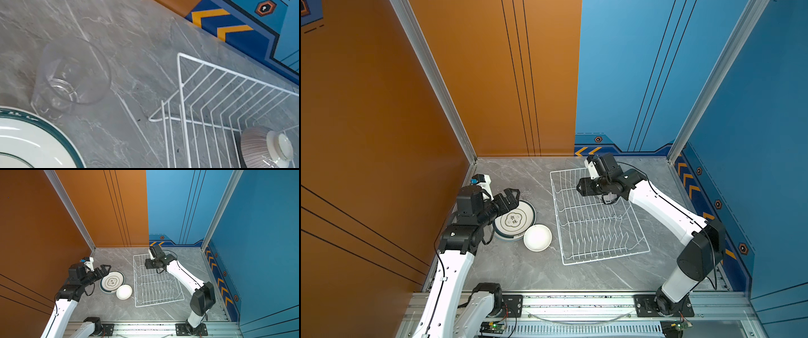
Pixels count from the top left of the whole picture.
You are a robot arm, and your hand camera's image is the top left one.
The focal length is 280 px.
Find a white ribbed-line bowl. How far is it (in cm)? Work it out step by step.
Location: (265, 155)
Edges: (244, 161), (291, 146)
Span in pixels = √((291 - 244)² + (161 - 146)²) = 49 px
True span ≈ 9.7 cm
Distance = focal length × true span / span in pixels = 280 × 9.7 / 49 = 55.4 cm
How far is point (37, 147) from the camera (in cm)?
32.0
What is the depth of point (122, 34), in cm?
51.0
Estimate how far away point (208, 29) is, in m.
0.705
